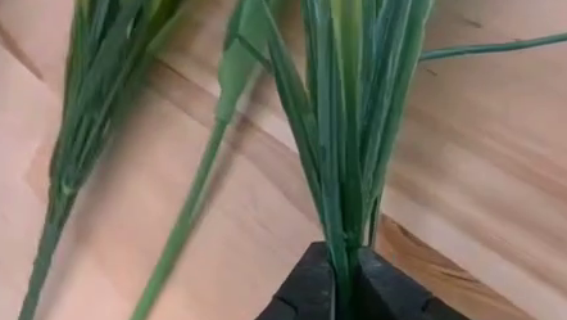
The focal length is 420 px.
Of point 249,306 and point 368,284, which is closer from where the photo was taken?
point 368,284

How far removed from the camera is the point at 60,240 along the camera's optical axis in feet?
0.635

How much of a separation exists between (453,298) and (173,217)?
0.352ft

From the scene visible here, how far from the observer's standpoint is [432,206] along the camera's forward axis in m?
0.122

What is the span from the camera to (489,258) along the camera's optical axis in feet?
0.368

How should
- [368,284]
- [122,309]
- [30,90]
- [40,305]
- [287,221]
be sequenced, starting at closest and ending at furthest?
[368,284]
[287,221]
[122,309]
[40,305]
[30,90]

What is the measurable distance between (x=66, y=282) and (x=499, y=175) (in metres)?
0.182

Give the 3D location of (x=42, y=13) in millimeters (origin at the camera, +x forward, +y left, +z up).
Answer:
(228, 125, 76)

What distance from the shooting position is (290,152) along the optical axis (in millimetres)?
148

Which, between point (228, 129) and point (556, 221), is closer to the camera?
point (556, 221)

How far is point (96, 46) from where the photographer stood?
17.7cm

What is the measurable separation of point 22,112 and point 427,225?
0.209 meters

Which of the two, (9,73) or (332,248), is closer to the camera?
(332,248)

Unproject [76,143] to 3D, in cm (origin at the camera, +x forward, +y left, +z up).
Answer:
(18.1, 8.7, 0.7)

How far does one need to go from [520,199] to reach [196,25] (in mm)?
139

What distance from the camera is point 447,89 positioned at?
12.7 cm

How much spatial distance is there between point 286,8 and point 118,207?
0.352 ft

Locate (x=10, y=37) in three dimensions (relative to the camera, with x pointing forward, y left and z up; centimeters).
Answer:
(23.8, 14.8, 6.6)

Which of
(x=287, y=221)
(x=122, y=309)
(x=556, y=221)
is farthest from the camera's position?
(x=122, y=309)

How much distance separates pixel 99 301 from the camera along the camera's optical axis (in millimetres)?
177

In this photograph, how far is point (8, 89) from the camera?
23.2 centimetres

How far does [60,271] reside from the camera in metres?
0.190

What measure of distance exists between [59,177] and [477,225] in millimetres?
166
